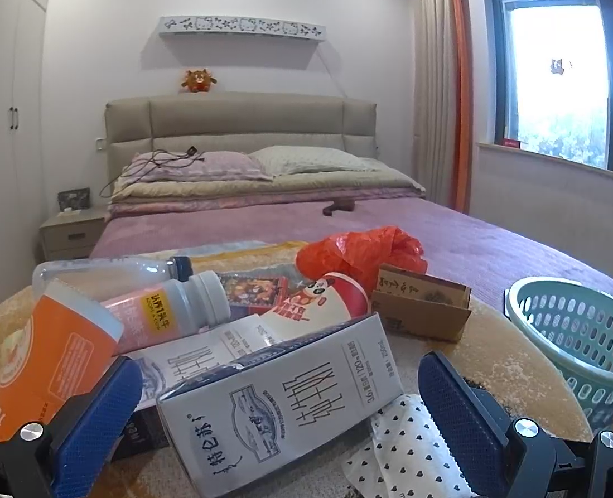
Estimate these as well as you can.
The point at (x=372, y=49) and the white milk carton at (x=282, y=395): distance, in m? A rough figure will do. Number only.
2.95
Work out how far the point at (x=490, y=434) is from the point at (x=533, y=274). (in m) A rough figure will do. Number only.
1.13
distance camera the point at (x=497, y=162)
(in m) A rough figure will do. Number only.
2.10
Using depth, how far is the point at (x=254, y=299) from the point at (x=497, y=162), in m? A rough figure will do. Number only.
2.37
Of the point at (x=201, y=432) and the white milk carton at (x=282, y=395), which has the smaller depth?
point at (x=201, y=432)
